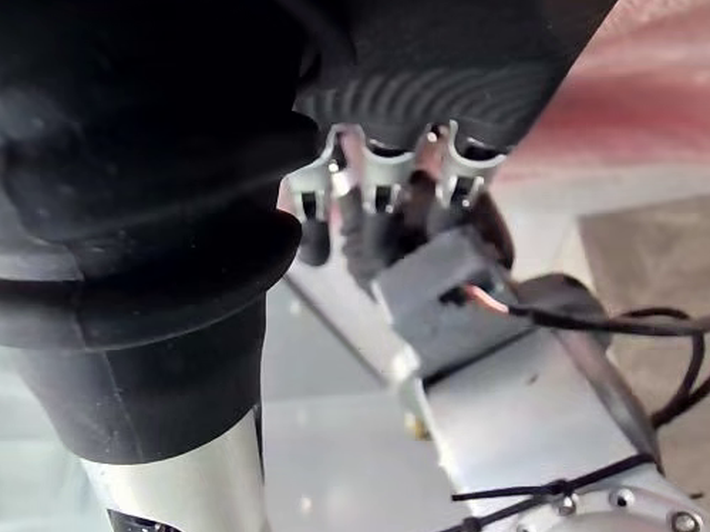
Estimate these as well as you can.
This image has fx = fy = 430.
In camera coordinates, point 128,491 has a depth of 0.080 meters.
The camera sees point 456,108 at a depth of 0.080 meters.
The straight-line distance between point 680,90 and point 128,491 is 0.289 meters.
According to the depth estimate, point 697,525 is 0.144 meters from the camera.
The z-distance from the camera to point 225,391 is 0.082 meters.
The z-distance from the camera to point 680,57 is 0.205 meters.
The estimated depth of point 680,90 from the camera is 0.225 meters.
